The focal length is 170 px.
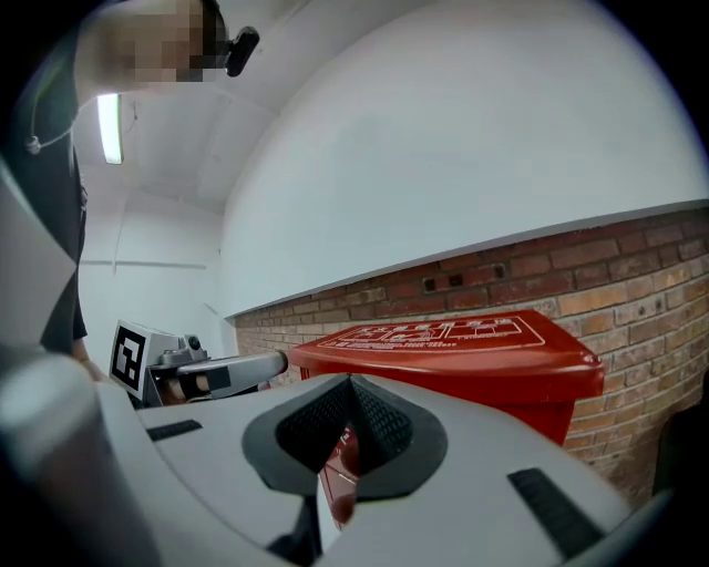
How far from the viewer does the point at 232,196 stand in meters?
1.765

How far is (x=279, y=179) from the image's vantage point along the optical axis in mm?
839

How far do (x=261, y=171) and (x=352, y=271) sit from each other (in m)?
1.275

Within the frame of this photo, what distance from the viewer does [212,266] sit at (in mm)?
1877

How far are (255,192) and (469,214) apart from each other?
1434mm

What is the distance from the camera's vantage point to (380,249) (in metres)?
0.429

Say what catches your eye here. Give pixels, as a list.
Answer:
- lid [453,342]

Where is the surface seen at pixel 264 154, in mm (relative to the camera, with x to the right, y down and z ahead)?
(-759, -1098, 1101)

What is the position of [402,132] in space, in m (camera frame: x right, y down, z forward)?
(0.142, -0.447, 0.380)

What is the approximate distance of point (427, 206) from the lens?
0.352 meters

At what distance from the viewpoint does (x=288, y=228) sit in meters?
0.732

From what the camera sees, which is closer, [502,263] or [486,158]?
[486,158]

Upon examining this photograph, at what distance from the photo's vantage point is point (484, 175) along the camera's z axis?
0.267 meters

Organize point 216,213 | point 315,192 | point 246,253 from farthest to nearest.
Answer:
point 216,213
point 246,253
point 315,192

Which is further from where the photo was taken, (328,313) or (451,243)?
(328,313)

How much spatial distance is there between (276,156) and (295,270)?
0.896 m

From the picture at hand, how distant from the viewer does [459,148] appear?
0.294m

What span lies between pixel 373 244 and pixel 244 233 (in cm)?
127.2
